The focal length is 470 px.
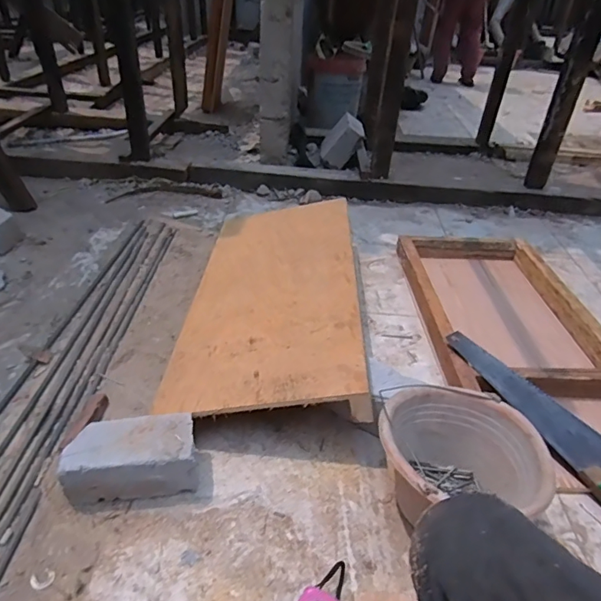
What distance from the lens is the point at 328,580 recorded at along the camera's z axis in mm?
698

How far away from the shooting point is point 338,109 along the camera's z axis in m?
2.545

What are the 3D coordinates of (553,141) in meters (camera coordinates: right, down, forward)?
(0.975, -0.614, 1.830)

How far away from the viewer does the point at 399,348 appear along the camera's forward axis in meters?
1.166

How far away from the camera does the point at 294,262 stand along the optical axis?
123.2 cm

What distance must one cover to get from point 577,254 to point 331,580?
1.428 meters

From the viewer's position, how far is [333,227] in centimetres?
133.5

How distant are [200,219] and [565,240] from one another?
1324mm

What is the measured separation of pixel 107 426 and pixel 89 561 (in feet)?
0.658

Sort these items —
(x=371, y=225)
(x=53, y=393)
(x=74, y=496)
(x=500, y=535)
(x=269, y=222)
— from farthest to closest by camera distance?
(x=371, y=225) → (x=269, y=222) → (x=53, y=393) → (x=74, y=496) → (x=500, y=535)

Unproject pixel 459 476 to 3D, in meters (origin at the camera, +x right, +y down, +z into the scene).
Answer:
(0.288, 0.319, 0.853)

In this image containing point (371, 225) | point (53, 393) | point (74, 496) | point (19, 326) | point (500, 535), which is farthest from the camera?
point (371, 225)

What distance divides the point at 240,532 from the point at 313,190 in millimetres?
1412

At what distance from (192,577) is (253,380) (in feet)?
1.078

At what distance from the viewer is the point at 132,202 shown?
177.7 cm

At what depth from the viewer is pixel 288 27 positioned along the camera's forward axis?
5.923 feet

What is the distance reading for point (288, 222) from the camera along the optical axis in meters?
1.421

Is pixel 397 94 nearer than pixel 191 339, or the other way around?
pixel 191 339

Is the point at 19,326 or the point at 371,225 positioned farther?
the point at 371,225

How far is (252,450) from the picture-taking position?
34.91 inches

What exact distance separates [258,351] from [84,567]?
18.08 inches

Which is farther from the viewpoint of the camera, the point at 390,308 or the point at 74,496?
the point at 390,308

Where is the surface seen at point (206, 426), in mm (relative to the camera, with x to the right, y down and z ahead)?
(-186, 250, 923)
